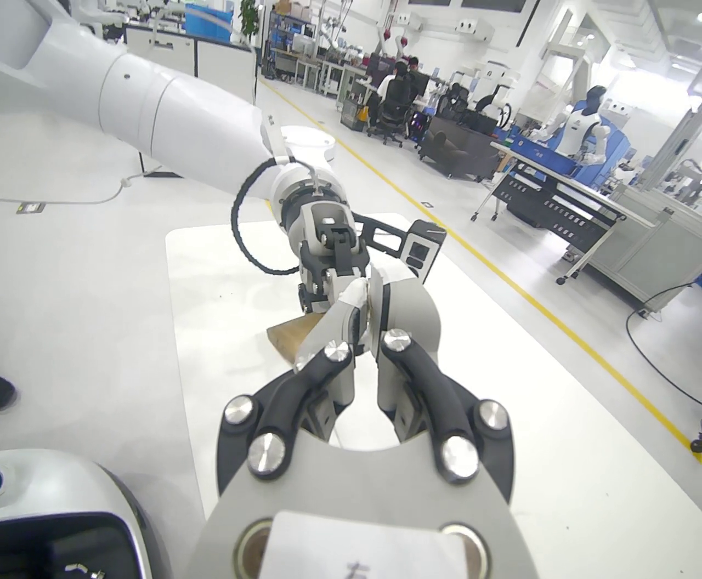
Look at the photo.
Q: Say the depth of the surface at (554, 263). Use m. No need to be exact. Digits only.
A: 2.5
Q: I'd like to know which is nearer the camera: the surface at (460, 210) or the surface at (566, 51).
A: surface at (460, 210)
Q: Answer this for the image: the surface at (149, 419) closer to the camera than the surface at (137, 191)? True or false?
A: True
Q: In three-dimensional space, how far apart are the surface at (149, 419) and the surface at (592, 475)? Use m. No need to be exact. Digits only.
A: 1.2
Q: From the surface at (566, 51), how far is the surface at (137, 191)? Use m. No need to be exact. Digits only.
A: 7.3
